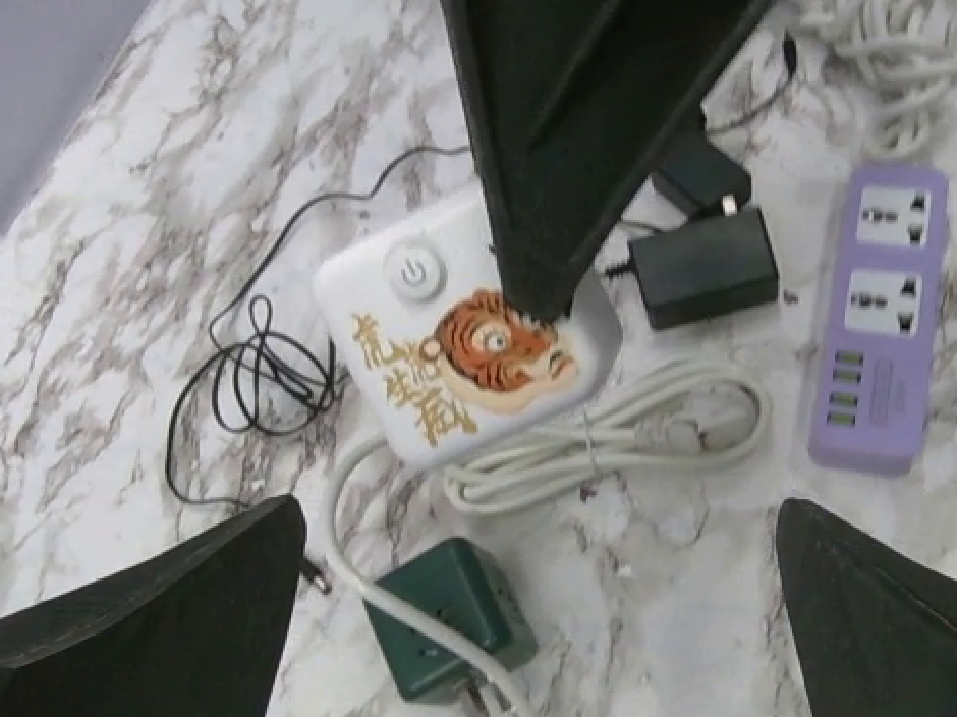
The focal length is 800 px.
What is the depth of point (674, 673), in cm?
37.9
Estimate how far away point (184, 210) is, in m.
0.559
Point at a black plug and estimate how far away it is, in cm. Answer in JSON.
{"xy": [705, 269], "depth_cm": 41.7}
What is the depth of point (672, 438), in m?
0.385
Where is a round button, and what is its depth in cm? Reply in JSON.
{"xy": [416, 273], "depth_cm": 17.9}
